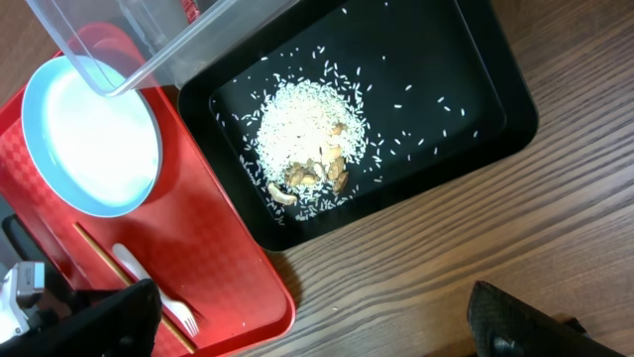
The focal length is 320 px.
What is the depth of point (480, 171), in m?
0.30
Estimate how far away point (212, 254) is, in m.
0.39
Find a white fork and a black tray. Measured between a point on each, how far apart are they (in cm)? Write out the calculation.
White fork: at (179, 308), depth ≈ 42.1 cm
Black tray: at (439, 39), depth ≈ 27.2 cm
Gap across the image ≈ 40.6 cm
Depth gap = 42.1 - 27.2 = 14.9 cm
Total distance = √(gap across the image² + depth gap²) = √(40.6² + 14.9²) = 43.2 cm
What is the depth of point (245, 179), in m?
0.35
